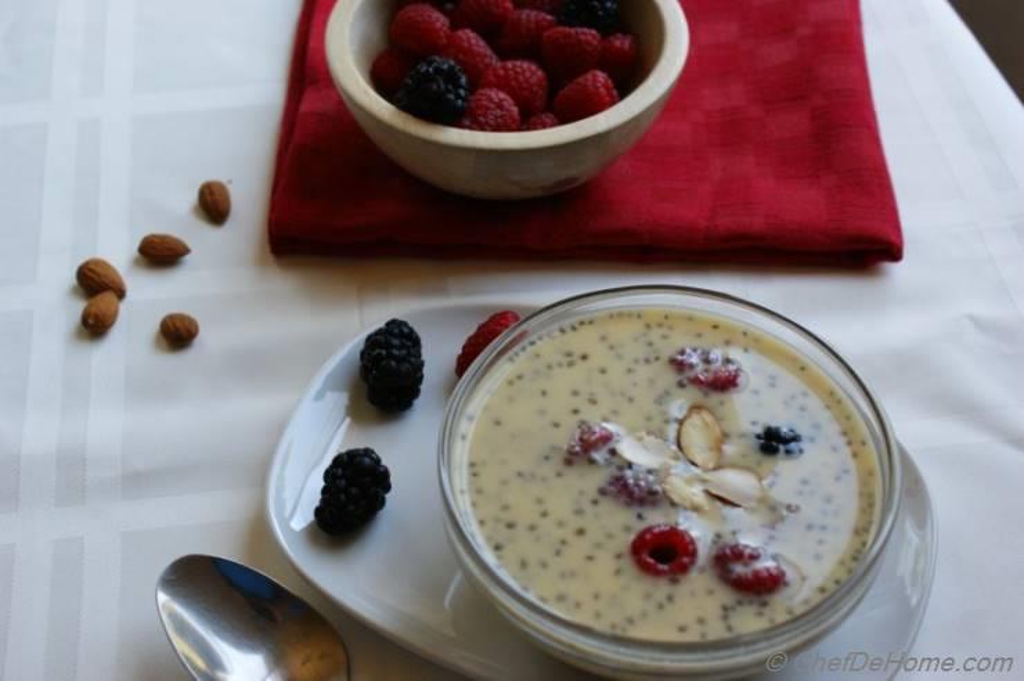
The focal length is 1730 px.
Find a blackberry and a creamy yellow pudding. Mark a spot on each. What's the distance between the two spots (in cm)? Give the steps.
Blackberry: pixel (352, 490), depth ≈ 46.9 cm
Creamy yellow pudding: pixel (664, 475), depth ≈ 45.5 cm
Gap across the image ≈ 8.4 cm
Depth gap = 46.9 − 45.5 = 1.4 cm
Straight-line distance = √(gap across the image² + depth gap²) = √(8.4² + 1.4²) = 8.5 cm
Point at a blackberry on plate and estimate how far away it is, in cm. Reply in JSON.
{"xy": [392, 366], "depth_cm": 49.7}
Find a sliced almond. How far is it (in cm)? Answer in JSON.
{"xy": [702, 438], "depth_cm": 46.4}
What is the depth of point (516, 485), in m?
0.459
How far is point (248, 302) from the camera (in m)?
0.563
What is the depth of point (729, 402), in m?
0.474
